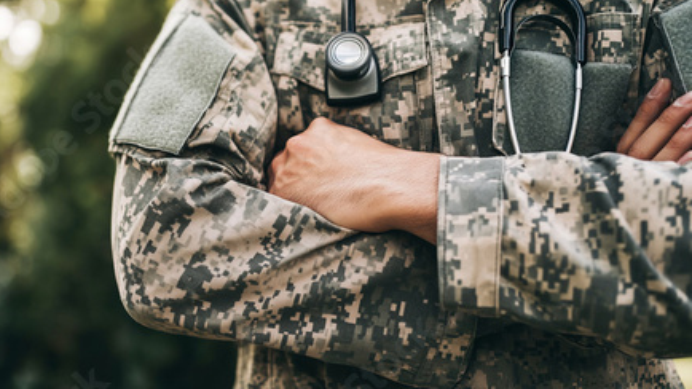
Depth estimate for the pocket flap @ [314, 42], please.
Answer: Roughly 77.8 centimeters.
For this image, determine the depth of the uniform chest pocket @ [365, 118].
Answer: Estimated at 76.3 centimeters.
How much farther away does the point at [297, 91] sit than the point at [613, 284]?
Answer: That's about 15.7 centimeters.
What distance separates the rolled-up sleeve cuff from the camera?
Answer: 64.7 centimeters from the camera.
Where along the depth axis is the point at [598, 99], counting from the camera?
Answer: About 71.8 centimeters.
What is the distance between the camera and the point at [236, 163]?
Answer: It's 75.1 centimeters away.
